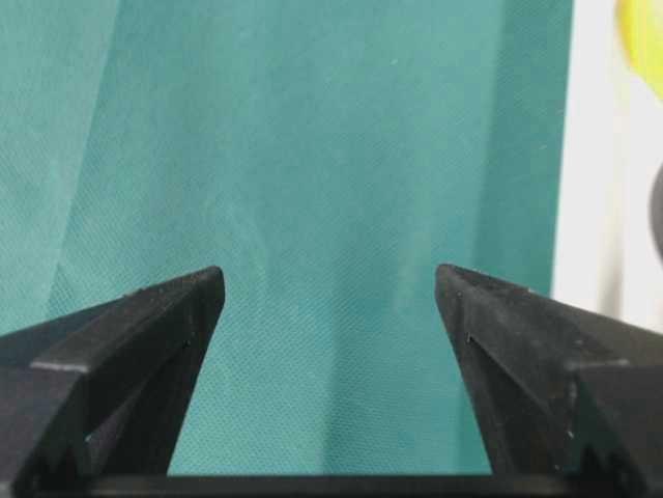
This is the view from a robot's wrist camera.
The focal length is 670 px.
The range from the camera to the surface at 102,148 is 225 millimetres.
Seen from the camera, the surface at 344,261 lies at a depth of 228 millimetres.
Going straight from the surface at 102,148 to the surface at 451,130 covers 121 millimetres.
